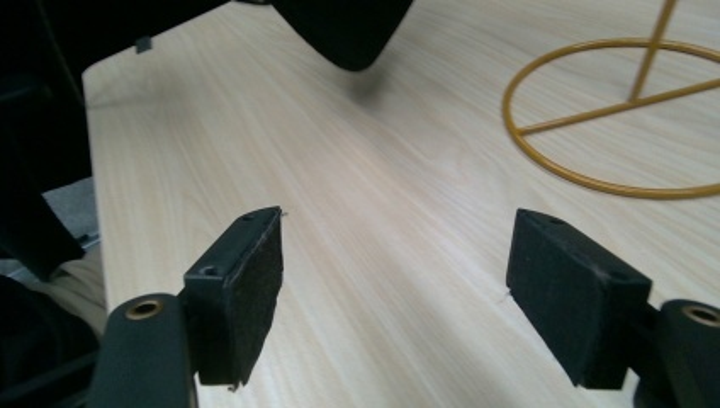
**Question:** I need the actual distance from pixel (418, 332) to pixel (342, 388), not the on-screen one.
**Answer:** Approximately 4.5 cm.

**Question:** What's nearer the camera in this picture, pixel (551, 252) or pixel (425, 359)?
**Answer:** pixel (551, 252)

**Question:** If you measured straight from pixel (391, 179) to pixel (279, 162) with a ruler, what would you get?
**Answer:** Around 9.2 cm, point to point.

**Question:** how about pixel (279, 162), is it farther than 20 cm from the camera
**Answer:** yes

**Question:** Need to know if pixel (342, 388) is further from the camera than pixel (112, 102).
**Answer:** no

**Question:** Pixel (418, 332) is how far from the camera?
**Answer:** 18.3 cm from the camera.

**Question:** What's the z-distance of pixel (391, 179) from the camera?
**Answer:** Close to 24.9 cm.

